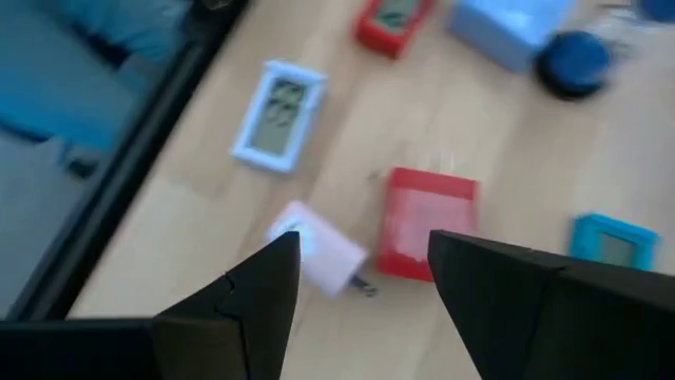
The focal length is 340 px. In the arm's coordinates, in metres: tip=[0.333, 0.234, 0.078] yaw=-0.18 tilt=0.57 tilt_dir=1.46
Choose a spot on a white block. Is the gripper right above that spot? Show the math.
White block: at (317, 253)
Spot straight below the gripper: (363, 251)
Gap right in the image ~ -0.021 m
Gap up in the image ~ -0.002 m
Image right, in the arm's axes = (cos(yaw), sin(yaw)) = (cos(-0.18), sin(-0.18)) = (0.984, -0.179)
Image up, in the arm's axes = (-sin(yaw), cos(yaw)) = (0.179, 0.984)
Move = gap right * image right + gap up * image up = -0.021 * (0.984, -0.179) + (-0.002) * (0.179, 0.984) = (-0.021, 0.002) m
Goal = tip + move = (0.333, 0.234) + (-0.021, 0.002) = (0.312, 0.236) m
Distance to move = sqrt((-0.021)**2 + 0.002**2) = 0.021 m
Lined up (within 0.02 m)? 0.021 >= 0.02, so no
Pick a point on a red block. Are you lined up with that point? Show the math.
Red block: at (427, 221)
Spot straight below the gripper: (363, 251)
Gap right in the image ~ 0.033 m
Gap up in the image ~ 0.015 m
Image right, in the arm's axes = (cos(yaw), sin(yaw)) = (cos(-0.18), sin(-0.18)) = (0.984, -0.179)
Image up, in the arm's axes = (-sin(yaw), cos(yaw)) = (0.179, 0.984)
Move = gap right * image right + gap up * image up = 0.033 * (0.984, -0.179) + 0.015 * (0.179, 0.984) = (0.035, 0.009) m
Goal = tip + move = (0.333, 0.234) + (0.035, 0.009) = (0.368, 0.243) m
Distance to move = sqrt(0.035**2 + 0.009**2) = 0.036 m
Lined up (within 0.02 m)? 0.036 >= 0.02, so no
